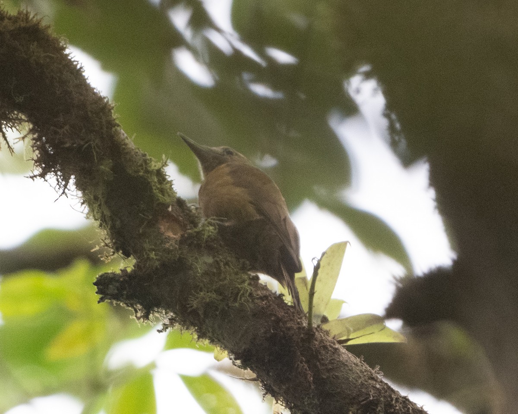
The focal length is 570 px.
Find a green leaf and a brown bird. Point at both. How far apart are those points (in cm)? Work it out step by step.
Green leaf: pixel (362, 330), depth: about 40.3 cm
Brown bird: pixel (248, 214), depth: about 39.4 cm
Difference in the image plane: about 11.5 cm
Depth difference = 40.3 - 39.4 = 0.9 cm
Total distance = sqrt(difference in the image plane^2 + depth difference^2) = sqrt(11.5^2 + 0.9^2) = 11.5 cm
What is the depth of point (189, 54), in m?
0.544
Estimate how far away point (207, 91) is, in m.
0.547
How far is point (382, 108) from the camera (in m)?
0.478
